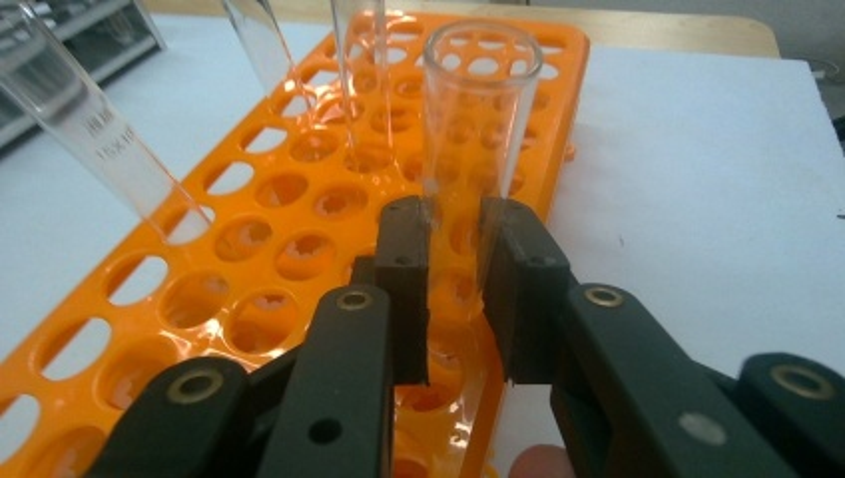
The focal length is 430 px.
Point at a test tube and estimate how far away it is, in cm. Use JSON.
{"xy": [44, 80], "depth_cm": 8.8}
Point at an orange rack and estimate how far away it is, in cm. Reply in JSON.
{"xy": [216, 295], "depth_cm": 12.3}
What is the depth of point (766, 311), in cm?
15.6
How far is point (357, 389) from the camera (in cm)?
5.6
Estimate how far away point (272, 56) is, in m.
0.162
